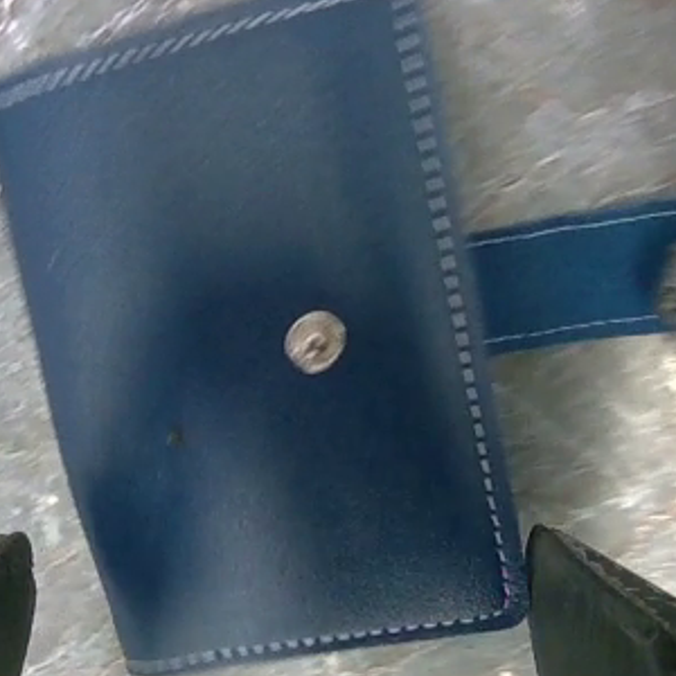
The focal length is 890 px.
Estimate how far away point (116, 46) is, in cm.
13.7
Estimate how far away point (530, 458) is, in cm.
15.7
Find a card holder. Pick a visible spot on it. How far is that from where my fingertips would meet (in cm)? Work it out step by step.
Where the fingertips would meet: pixel (276, 563), depth ≈ 14.9 cm
Card holder: pixel (226, 185), depth ≈ 13.7 cm
Forward = object depth - fingertip depth = 13.7 - 14.9 = -1.2 cm
Right of the fingertips ≈ -0.8 cm
Down from the fingertips ≈ -6.0 cm
Straight-line distance = √(forward² + right² + down²) = √((-1.2)² + (-0.8)² + (-6.0)²) = 6.2 cm
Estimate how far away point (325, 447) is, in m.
0.143
